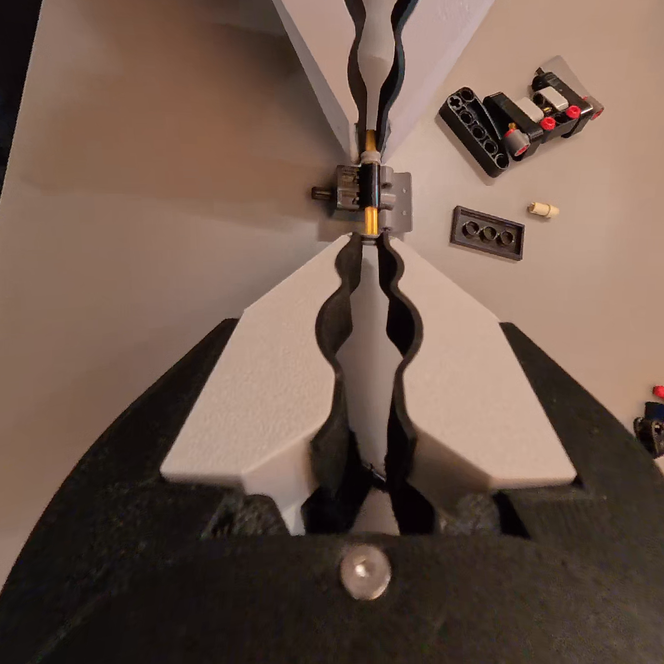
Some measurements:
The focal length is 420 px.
(1) Answer this for the image: the surface at (546, 490) closer to the camera than the surface at (248, 352)?
Solution: yes
(2) Does the surface at (474, 495) appear deeper in the image than the surface at (422, 177)?
Solution: no
(3) Work out whether the surface at (344, 584) or the surface at (218, 120) is the more distant one.
Solution: the surface at (218, 120)
(4) The surface at (188, 368) — depth (meters)?
Solution: about 0.086 m
